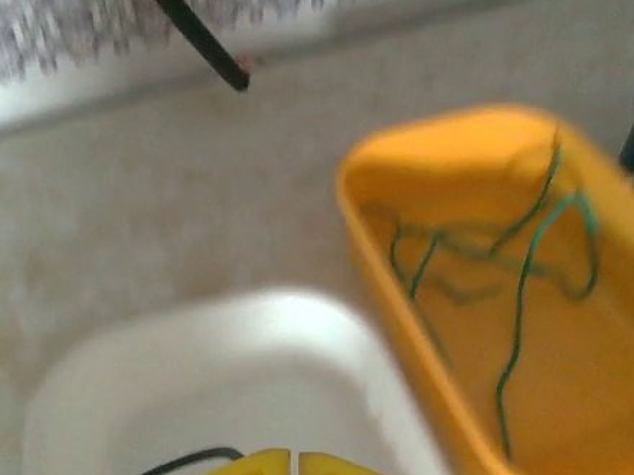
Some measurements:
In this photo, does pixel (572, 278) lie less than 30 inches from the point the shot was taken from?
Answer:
yes
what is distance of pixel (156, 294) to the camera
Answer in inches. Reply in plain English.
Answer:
14.0 inches, roughly.
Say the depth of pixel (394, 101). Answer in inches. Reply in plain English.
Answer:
Pixel (394, 101) sits about 19.3 inches away.
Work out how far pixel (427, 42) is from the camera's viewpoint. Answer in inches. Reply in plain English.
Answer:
The camera is 21.8 inches from pixel (427, 42).
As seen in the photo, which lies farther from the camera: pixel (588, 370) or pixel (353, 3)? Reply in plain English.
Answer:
Pixel (353, 3), I'd say.
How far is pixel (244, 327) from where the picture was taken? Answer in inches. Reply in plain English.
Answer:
11.4 inches from the camera.
